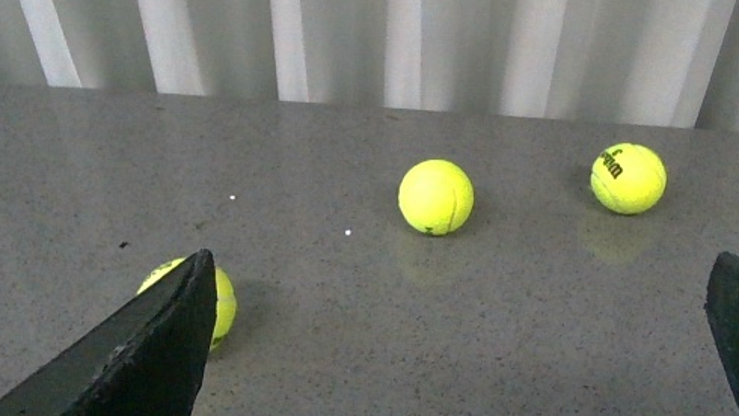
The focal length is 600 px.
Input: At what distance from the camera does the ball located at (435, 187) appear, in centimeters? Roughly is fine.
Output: The ball located at (435, 187) lies at roughly 52 cm from the camera.
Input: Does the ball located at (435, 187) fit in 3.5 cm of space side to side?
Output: No.
